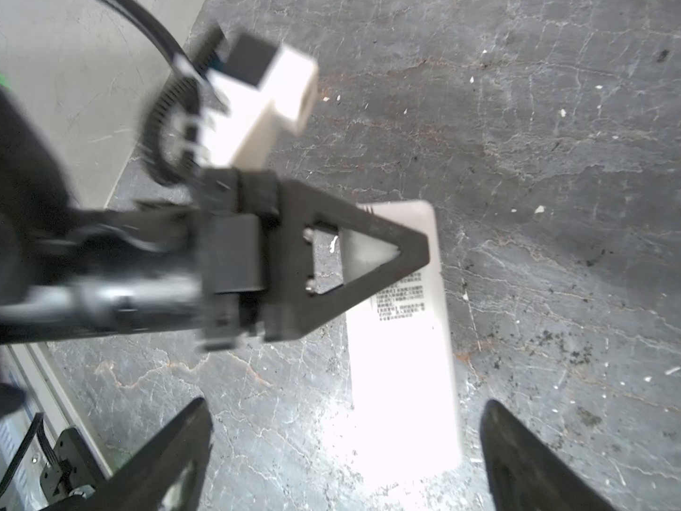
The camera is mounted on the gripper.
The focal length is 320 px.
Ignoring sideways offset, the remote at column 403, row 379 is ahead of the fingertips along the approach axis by 4.8 centimeters.
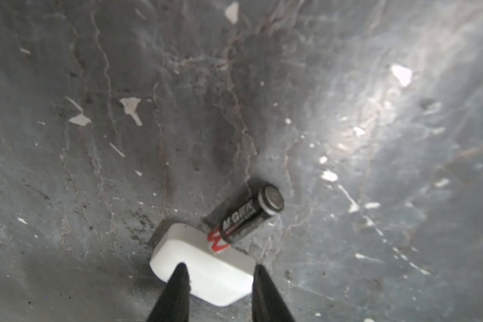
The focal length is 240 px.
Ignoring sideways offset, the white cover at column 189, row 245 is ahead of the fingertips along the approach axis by 1.9 centimeters.
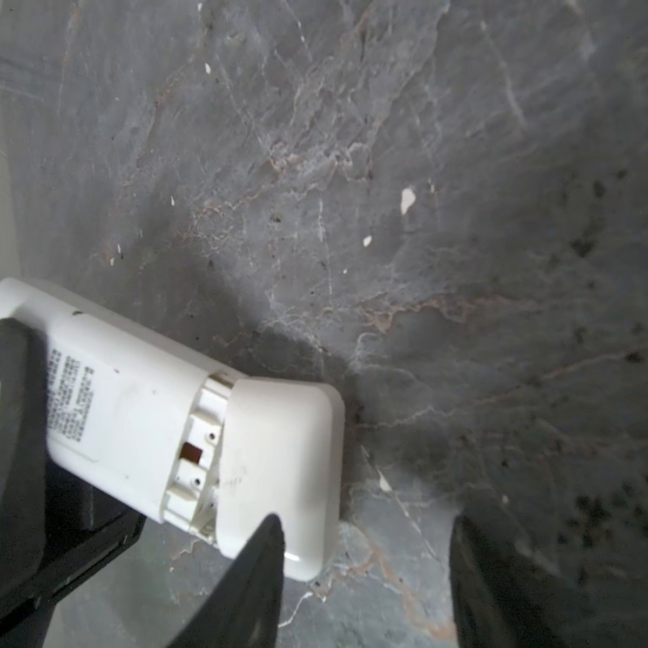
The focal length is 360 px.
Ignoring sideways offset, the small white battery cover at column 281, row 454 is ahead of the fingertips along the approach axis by 1.7 centimeters.
